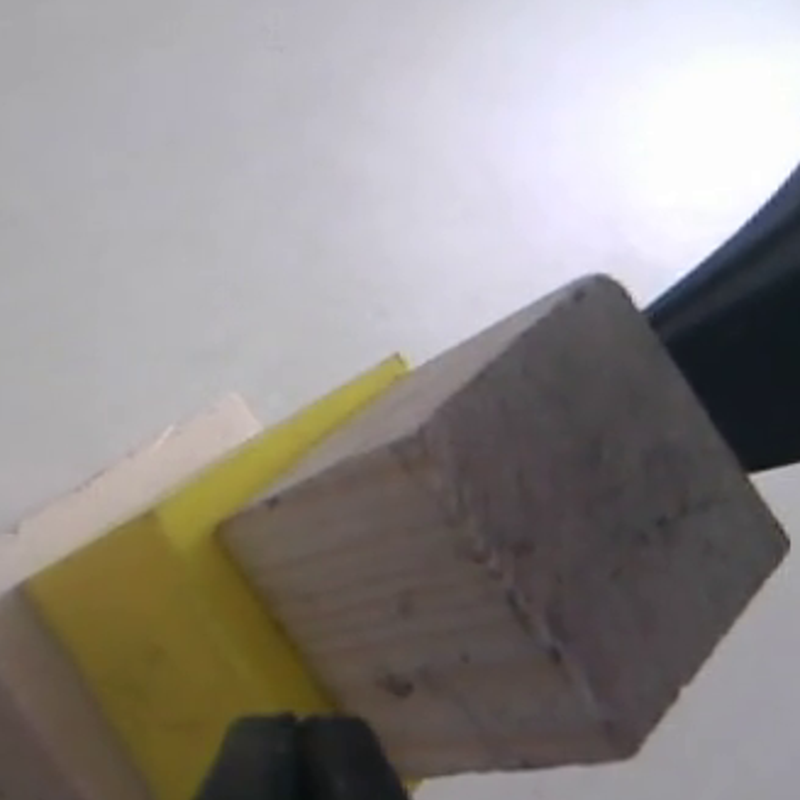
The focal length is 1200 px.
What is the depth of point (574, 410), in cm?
15.2
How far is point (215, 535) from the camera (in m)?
0.180
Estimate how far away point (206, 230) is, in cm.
36.0
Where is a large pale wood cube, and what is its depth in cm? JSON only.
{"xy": [506, 564], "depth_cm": 14.1}
